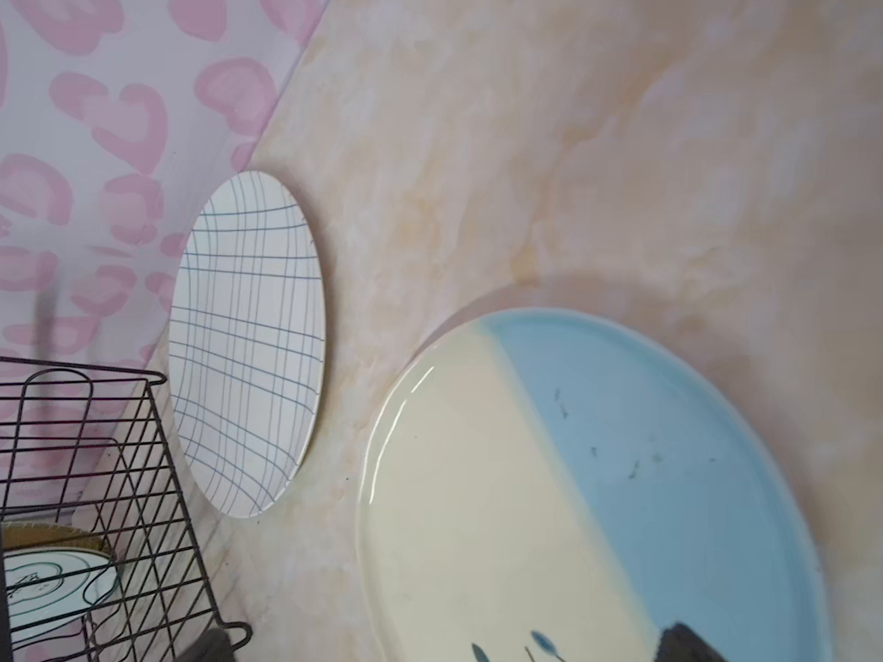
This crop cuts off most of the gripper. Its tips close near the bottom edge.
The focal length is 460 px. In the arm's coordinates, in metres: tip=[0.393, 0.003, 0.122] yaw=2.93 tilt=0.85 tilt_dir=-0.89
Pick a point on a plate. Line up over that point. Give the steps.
Plate: pixel (579, 509)
Spot straight below the gripper: (626, 538)
Error right in the image ≈ -0.019 m
Error up in the image ≈ 0.008 m
Image right, in the arm's axes = (cos(yaw), sin(yaw)) = (cos(2.93), sin(2.93)) = (-0.978, 0.210)
Image up, in the arm's axes = (-sin(yaw), cos(yaw)) = (-0.210, -0.978)
Move = error right * image right + error up * image up = -0.019 * (-0.978, 0.210) + 0.008 * (-0.210, -0.978) = (0.017, -0.012) m
Target = tip + move = (0.393, 0.003) + (0.017, -0.012) = (0.410, -0.009) m
Distance to move = sqrt(0.017^2 + (-0.012)^2) = 0.021 m
Lined up to begin with (within 0.02 m)? 0.021 >= 0.02, so no
